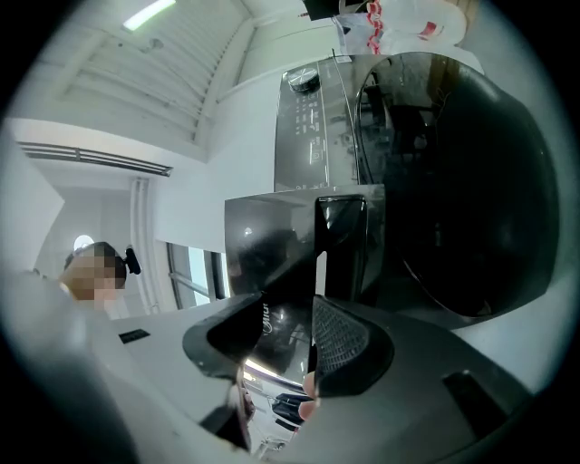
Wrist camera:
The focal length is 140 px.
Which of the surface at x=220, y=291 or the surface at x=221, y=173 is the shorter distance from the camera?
the surface at x=221, y=173
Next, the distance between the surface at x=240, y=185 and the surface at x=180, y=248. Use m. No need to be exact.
2.3 meters
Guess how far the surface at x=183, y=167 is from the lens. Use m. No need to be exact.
1.6 meters
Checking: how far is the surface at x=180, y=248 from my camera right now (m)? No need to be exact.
2.5 meters
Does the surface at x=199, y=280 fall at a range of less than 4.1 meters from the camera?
yes
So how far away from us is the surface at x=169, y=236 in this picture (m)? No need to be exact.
2.1 meters
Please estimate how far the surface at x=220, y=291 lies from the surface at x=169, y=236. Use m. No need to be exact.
1.4 meters
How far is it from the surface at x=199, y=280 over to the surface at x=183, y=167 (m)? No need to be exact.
2.0 meters
